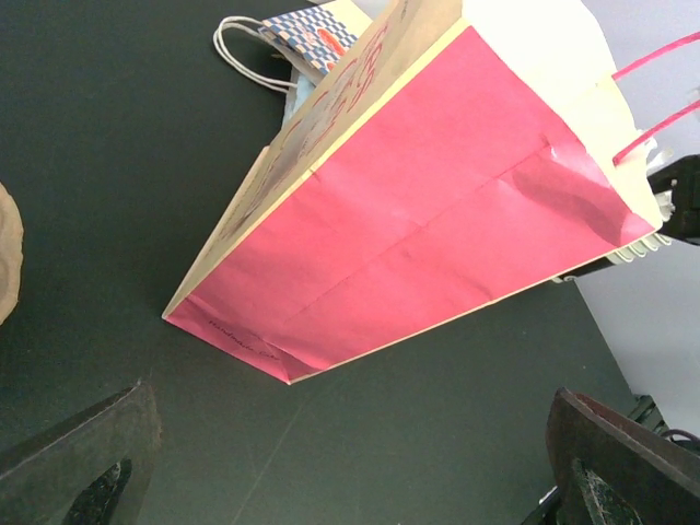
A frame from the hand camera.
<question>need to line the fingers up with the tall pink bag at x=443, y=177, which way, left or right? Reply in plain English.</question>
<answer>Looks like right.</answer>
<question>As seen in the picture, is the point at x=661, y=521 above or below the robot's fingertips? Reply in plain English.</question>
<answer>In the picture, the point at x=661, y=521 is below the robot's fingertips.</answer>
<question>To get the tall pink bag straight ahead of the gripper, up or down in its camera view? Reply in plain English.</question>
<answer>That's a move up.</answer>
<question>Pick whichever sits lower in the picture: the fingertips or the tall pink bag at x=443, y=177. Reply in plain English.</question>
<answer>The fingertips are lower in the picture.</answer>
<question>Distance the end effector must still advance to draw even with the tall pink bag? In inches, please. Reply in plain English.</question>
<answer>Around 3.4 inches to go.</answer>
